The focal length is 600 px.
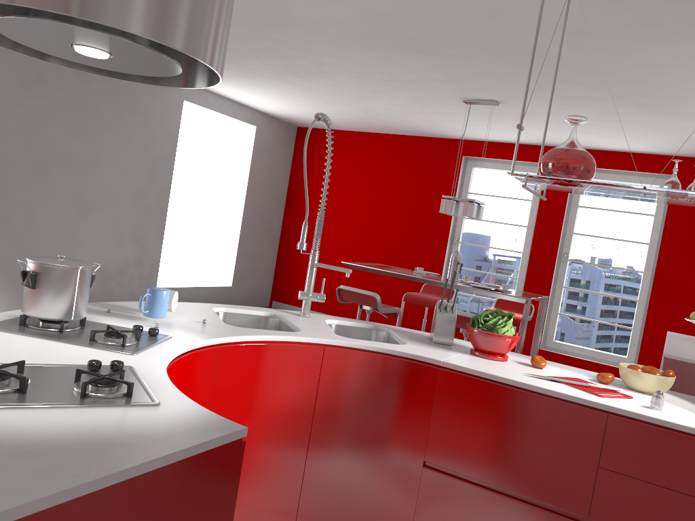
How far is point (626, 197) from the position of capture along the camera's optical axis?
2440 mm

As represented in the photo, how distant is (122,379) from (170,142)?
18.3 feet

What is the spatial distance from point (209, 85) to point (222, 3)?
29 centimetres

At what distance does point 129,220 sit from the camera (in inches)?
246

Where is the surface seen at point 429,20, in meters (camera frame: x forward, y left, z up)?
(3.54, -0.48, 1.42)

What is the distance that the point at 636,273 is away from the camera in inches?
256

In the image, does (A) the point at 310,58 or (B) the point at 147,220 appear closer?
(A) the point at 310,58

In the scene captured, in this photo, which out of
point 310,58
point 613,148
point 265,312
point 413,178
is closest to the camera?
point 265,312

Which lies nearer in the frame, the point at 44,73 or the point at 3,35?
the point at 3,35

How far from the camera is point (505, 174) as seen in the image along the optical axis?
7226mm

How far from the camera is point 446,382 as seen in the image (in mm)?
2282

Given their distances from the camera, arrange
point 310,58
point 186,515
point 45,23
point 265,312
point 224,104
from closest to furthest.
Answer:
point 186,515 → point 45,23 → point 265,312 → point 310,58 → point 224,104

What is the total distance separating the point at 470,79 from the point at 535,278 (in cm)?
302

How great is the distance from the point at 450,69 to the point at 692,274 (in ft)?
11.8

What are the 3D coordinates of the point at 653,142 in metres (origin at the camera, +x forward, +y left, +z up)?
(5.79, -2.95, 1.14)

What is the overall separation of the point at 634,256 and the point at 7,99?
20.5 ft

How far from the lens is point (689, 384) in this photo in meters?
3.56

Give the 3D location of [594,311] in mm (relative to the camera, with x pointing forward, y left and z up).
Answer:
(6706, -2756, -571)

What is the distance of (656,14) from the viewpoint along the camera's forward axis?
2962 millimetres

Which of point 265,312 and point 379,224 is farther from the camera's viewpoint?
point 379,224

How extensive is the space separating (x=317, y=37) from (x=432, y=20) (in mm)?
1015

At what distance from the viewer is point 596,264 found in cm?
670

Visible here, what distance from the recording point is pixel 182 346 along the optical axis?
186 cm
